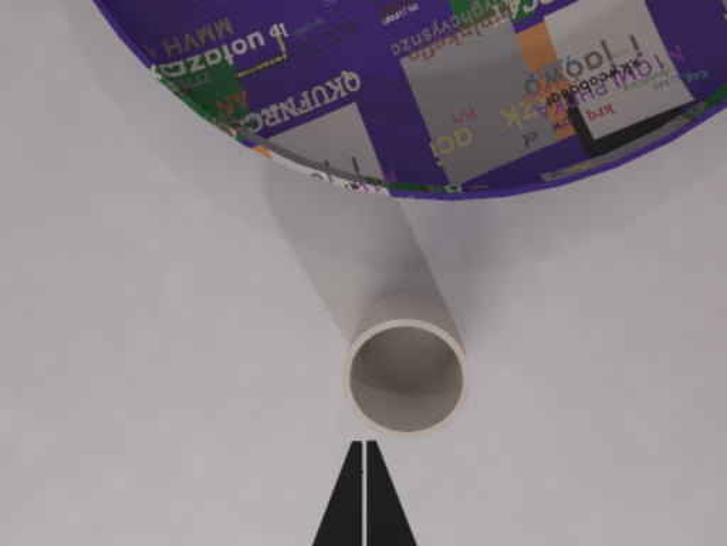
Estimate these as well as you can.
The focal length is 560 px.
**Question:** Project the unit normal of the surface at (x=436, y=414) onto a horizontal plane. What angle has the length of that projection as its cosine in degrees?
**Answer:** 1

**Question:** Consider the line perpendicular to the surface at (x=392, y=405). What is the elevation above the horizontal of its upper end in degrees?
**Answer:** 2

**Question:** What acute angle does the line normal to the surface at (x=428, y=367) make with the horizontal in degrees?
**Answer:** 90

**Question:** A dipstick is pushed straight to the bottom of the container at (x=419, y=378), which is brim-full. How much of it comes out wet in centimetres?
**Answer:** 3.2

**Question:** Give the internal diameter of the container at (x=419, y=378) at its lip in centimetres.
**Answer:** 3.9

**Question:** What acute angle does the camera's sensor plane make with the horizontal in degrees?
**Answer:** 14

